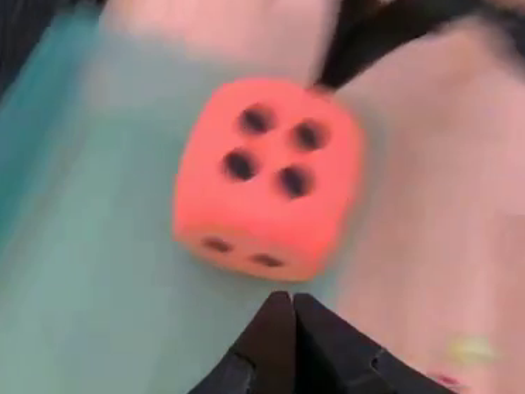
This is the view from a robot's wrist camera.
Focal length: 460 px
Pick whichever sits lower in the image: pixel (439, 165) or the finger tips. The finger tips.
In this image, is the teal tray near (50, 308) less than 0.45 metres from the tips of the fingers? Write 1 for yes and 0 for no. 1
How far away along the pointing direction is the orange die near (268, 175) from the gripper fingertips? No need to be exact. 10 centimetres.
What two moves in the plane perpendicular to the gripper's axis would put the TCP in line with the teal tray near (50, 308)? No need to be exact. Left by 12 centimetres, down by 7 centimetres.
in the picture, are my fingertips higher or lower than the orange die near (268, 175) Lower.
